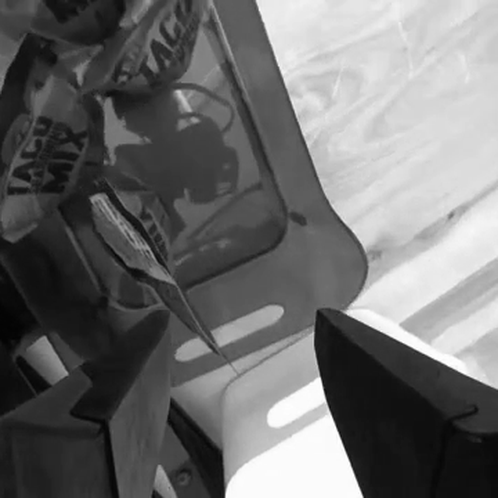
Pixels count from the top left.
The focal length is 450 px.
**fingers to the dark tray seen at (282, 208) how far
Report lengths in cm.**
Around 17.0 cm, I'd say.

